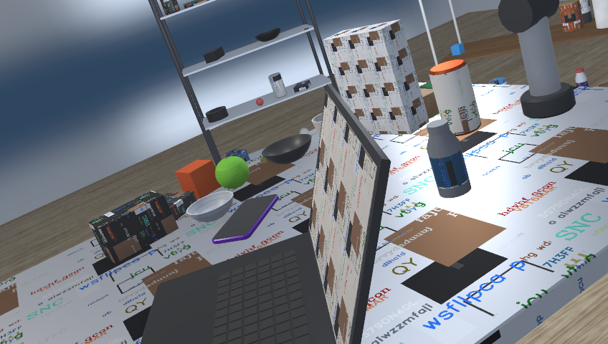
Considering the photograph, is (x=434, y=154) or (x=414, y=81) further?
(x=414, y=81)

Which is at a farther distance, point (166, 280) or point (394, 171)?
point (394, 171)

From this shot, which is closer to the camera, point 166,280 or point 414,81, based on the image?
point 166,280

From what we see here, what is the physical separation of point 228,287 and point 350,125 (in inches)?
11.93

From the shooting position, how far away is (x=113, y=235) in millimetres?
1023

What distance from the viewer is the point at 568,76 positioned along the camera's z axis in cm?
375.4

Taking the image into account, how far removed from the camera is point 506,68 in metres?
4.378

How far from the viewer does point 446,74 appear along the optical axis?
1.007 metres

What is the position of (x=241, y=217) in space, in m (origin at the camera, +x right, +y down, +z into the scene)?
(-0.107, 0.077, 1.013)

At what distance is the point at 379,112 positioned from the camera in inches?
46.33

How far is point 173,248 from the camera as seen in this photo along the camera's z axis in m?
1.008

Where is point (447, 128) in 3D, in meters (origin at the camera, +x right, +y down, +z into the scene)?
(0.195, -0.059, 0.813)

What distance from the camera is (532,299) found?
57.9 cm

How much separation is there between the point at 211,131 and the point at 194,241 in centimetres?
479.8

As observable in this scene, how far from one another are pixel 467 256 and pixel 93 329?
1.699 ft

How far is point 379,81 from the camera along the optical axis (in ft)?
3.733

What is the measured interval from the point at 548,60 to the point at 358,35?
0.341 meters
